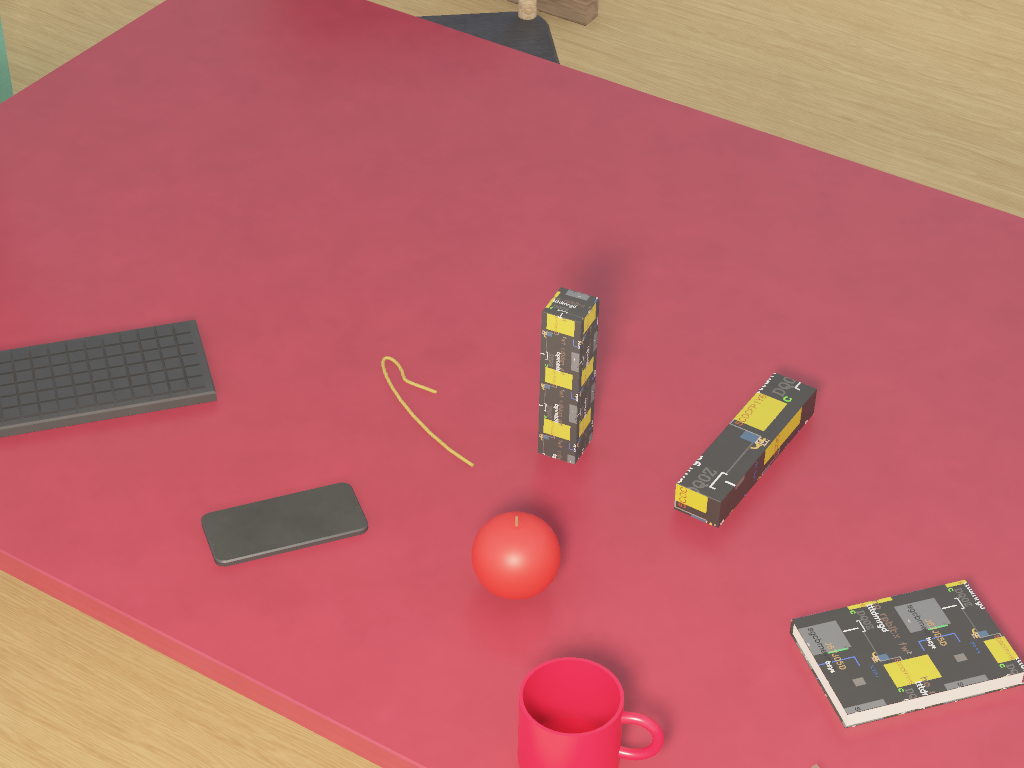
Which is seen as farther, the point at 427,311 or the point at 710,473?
the point at 427,311

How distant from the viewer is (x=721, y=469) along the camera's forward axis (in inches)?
78.57

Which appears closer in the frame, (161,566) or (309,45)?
(161,566)

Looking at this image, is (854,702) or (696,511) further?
(696,511)

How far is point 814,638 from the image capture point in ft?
6.05

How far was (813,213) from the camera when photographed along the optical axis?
2.40 meters

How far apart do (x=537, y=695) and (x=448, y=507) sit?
0.30 metres

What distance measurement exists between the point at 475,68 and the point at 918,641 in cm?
111.6

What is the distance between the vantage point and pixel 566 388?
1.99 metres

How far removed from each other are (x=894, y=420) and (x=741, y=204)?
0.41m

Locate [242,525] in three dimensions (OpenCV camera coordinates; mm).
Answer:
(-260, 137, 1964)

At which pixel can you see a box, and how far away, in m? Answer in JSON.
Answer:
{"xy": [567, 374], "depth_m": 1.983}

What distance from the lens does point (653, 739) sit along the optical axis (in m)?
1.71

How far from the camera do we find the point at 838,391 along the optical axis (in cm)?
214.7

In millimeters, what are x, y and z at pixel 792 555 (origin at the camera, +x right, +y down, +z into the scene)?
(270, 165, 1953)

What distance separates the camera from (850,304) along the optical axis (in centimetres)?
226.6

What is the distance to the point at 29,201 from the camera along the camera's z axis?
7.880 feet

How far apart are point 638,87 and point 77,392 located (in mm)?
1938
